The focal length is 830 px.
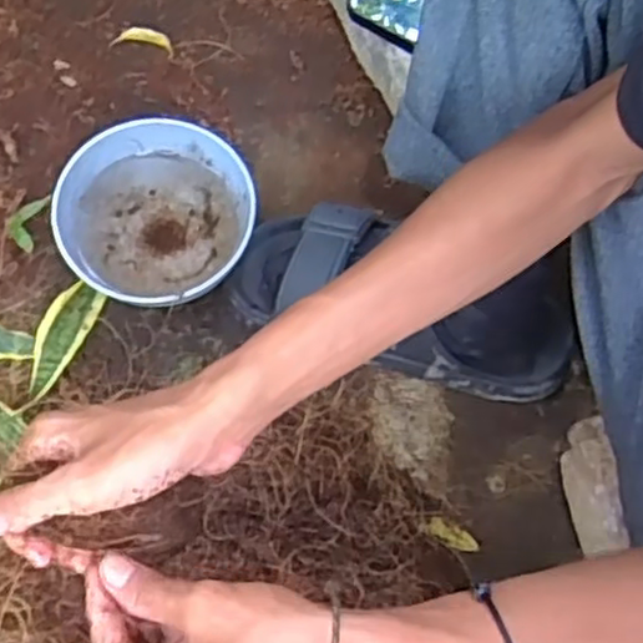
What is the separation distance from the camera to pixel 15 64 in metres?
0.734

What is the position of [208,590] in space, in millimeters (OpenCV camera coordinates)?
(-46, 109, 349)

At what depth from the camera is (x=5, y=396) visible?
0.631 meters

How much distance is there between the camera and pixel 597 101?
39.8cm

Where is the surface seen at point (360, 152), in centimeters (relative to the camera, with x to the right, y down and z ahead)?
(3.5, -15.2, 73.9)

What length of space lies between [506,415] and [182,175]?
328 millimetres

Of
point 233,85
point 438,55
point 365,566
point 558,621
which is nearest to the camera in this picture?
point 558,621

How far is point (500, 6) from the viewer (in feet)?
1.452

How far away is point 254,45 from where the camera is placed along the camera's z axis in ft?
2.524

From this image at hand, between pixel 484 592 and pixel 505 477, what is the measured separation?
303mm

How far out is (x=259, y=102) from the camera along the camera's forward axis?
0.746 meters

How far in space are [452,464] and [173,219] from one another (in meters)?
0.297

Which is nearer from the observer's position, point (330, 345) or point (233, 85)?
point (330, 345)

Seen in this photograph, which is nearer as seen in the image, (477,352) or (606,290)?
(606,290)

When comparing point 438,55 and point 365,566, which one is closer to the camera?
point 438,55

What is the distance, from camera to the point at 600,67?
0.428 metres

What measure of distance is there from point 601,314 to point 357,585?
238 mm

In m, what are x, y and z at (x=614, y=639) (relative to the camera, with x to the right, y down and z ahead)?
(0.124, 0.134, 0.359)

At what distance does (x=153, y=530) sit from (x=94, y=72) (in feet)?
1.601

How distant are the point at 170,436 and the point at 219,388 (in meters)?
0.030

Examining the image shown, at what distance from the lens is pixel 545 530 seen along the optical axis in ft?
2.145

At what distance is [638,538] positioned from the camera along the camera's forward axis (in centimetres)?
48.8

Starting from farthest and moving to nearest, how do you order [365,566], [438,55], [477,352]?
[477,352] > [365,566] > [438,55]
